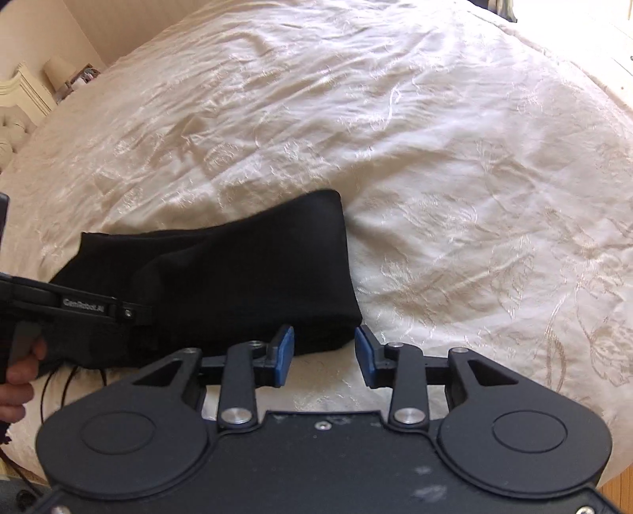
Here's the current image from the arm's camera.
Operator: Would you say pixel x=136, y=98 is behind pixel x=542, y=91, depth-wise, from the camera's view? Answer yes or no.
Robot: yes
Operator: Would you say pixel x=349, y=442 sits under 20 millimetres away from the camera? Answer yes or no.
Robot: no
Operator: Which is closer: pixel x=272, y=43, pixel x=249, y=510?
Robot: pixel x=249, y=510
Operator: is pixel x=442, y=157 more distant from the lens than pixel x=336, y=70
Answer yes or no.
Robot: no
